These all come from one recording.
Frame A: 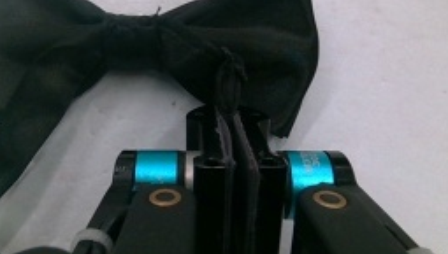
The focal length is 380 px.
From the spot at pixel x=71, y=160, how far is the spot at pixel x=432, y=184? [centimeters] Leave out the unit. 10.7
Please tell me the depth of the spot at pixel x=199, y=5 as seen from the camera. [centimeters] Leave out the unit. 9.4
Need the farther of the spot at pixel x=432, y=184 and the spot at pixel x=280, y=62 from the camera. spot at pixel x=432, y=184
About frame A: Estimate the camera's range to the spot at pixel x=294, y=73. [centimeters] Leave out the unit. 9.3
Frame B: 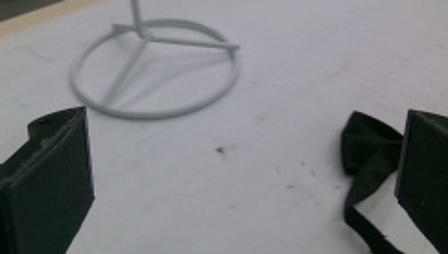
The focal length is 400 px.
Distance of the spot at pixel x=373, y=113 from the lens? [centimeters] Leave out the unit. 28.7
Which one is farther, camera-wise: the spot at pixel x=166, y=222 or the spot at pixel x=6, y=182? spot at pixel x=166, y=222
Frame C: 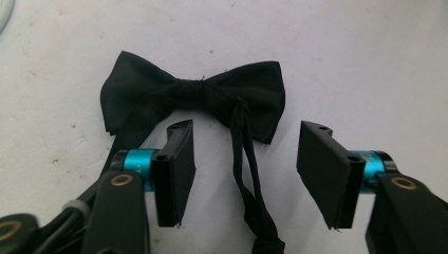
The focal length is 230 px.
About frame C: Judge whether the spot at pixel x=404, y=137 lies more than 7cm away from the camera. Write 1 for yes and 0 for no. 1
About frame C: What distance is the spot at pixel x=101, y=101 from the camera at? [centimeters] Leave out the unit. 12.5
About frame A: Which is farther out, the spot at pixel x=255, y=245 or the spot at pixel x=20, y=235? spot at pixel x=20, y=235
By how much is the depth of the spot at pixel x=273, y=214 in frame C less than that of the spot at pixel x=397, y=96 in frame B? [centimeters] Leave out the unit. 18.1
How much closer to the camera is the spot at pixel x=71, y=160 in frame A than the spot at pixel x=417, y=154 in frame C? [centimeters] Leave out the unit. 2.2
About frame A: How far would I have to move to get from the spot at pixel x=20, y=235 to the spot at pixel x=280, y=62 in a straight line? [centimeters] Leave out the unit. 8.6
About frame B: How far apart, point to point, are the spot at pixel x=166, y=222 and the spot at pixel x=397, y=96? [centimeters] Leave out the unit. 19.2
